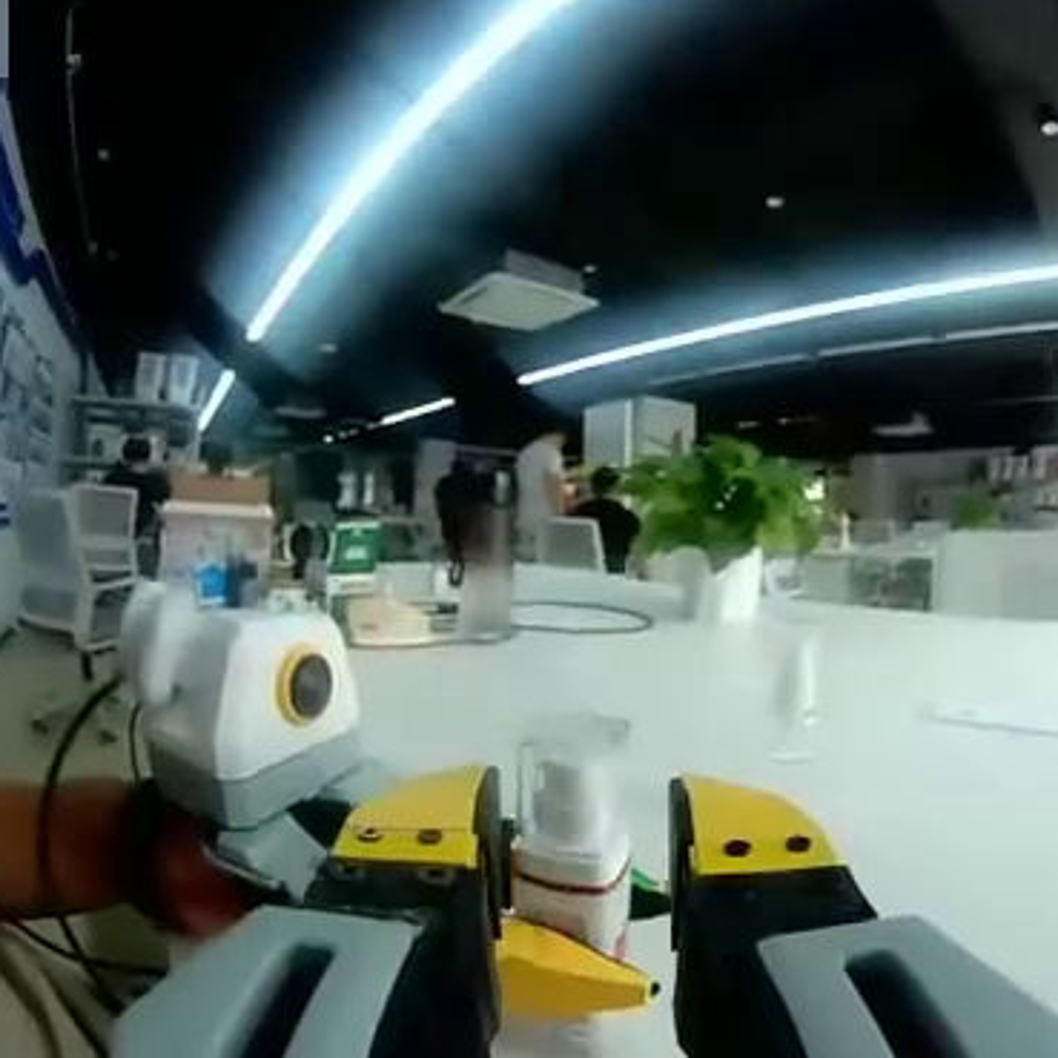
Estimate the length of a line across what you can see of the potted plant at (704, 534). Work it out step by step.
True size: about 28.7 cm
Edge pixels: (641, 549), (812, 510)
Size in pixels = sqrt((812 - 641)^2 + (549 - 510)^2) = 175 px
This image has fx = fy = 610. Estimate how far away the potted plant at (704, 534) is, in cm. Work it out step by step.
Depth = focal length * true size / size in pixels = 610 * 28.7 / 175 = 100.0 cm
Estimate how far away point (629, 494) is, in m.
1.033
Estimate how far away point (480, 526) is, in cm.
82.7
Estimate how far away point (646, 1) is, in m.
1.753
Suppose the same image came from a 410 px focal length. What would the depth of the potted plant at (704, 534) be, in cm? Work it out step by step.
Depth = focal length * true size / size in pixels = 410 * 28.7 / 175 = 67.2 cm
